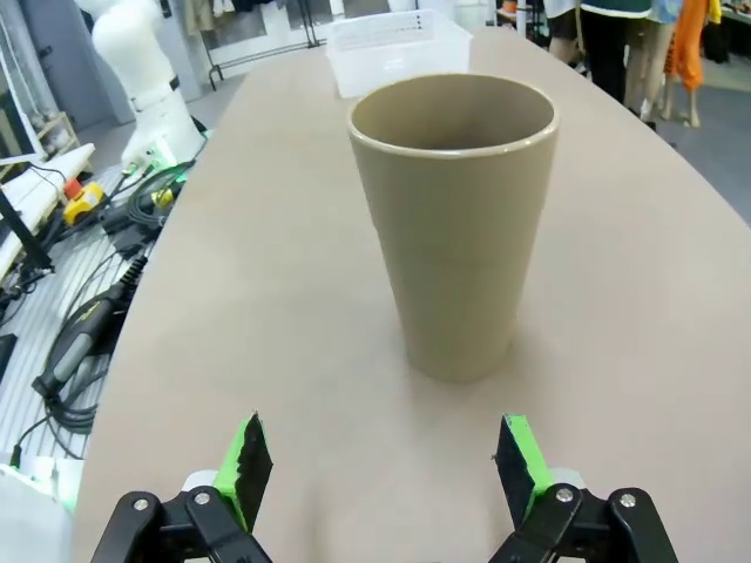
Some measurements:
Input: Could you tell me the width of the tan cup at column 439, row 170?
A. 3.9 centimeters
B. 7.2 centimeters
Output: B.
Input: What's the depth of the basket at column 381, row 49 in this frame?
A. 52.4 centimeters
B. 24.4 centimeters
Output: A.
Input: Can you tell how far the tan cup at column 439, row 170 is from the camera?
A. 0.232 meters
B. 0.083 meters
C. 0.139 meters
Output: C.
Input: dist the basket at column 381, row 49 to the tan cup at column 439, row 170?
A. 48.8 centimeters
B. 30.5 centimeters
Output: A.
